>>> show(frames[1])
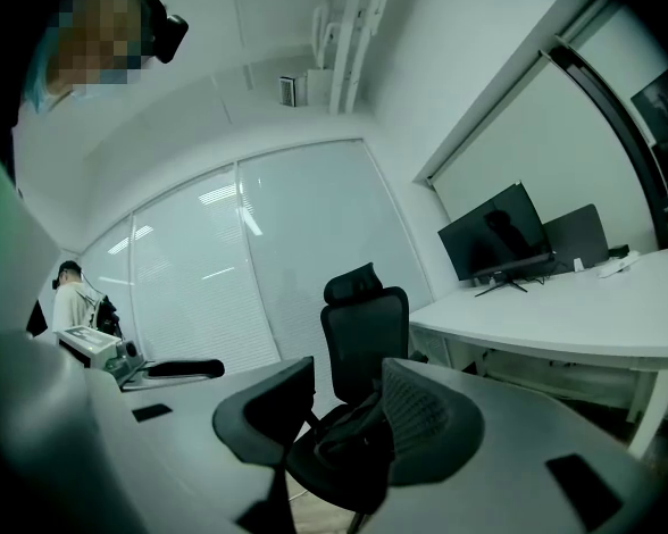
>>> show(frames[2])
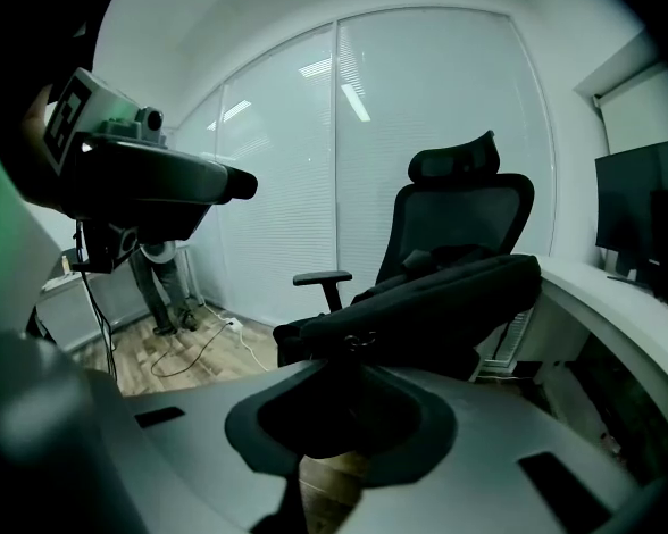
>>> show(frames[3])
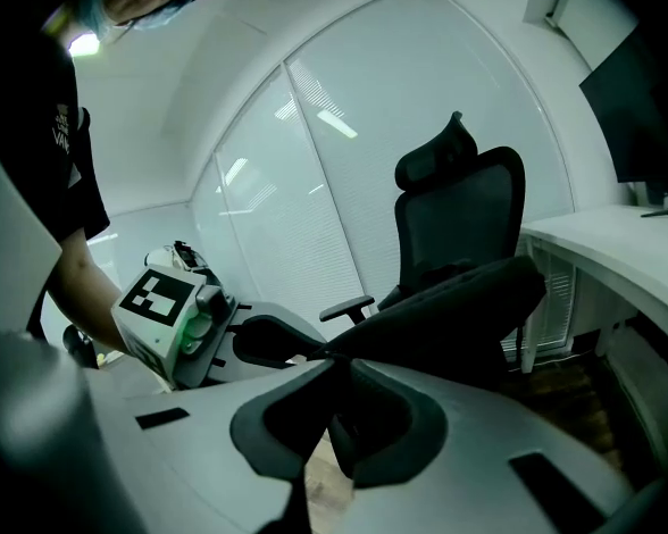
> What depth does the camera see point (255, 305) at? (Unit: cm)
Approx. 18.4 centimetres
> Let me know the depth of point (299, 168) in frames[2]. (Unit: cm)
Approx. 98.2 centimetres
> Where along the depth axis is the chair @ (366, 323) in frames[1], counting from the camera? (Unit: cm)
Approx. 83.9 centimetres
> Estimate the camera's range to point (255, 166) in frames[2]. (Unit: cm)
Approx. 111.0 centimetres
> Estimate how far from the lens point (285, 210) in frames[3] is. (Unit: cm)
Approx. 119.8 centimetres
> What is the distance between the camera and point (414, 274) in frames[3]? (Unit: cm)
Approx. 64.1 centimetres
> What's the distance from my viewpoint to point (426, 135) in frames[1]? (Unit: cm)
Approx. 109.6 centimetres
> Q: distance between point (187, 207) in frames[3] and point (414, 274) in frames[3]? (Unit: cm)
Approx. 303.9 centimetres
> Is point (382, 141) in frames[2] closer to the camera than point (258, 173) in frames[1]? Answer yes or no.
Yes
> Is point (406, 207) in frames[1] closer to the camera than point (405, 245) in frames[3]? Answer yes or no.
No
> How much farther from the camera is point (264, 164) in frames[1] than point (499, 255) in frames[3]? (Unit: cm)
102.5 centimetres
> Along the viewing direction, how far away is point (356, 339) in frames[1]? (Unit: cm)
Approx. 85.0 centimetres
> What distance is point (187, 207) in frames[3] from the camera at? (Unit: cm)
Approx. 208.5 centimetres
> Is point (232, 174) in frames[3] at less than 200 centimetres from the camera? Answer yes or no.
Yes
